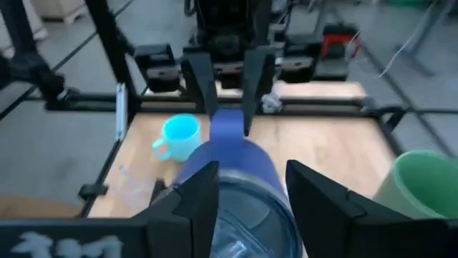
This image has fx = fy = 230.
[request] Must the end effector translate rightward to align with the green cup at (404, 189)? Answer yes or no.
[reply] yes
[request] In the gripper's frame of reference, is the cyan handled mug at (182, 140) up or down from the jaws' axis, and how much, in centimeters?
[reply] down by 14.6 cm
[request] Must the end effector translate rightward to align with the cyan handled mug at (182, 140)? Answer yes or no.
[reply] no
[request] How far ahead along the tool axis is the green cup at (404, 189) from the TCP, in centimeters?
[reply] 9.5 cm
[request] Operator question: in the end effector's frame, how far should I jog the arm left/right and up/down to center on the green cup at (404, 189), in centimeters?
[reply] right by 16.2 cm; down by 7.9 cm
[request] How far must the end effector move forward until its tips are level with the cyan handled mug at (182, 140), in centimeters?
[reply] 37.4 cm
